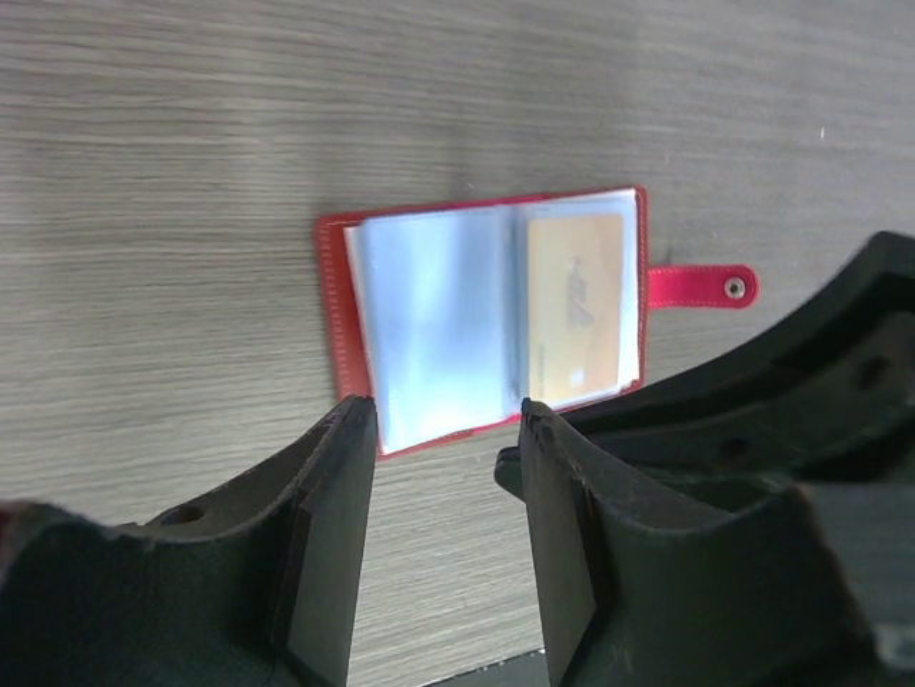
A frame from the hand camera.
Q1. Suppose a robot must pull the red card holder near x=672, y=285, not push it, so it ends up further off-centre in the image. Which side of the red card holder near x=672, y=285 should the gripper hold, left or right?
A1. right

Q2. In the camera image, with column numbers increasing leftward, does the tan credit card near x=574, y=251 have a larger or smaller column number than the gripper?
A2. smaller

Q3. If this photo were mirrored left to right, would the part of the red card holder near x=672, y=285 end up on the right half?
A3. no

